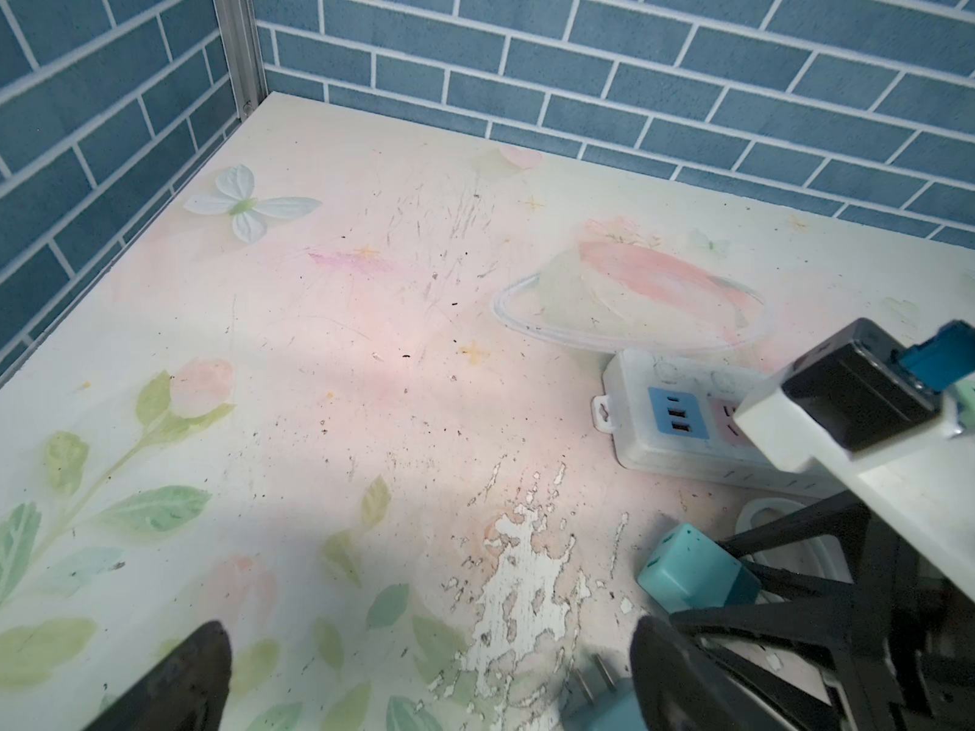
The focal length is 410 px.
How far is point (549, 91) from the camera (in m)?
0.49
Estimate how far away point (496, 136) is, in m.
0.54
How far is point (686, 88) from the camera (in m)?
0.47
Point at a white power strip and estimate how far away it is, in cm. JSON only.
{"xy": [668, 404], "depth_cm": 27.2}
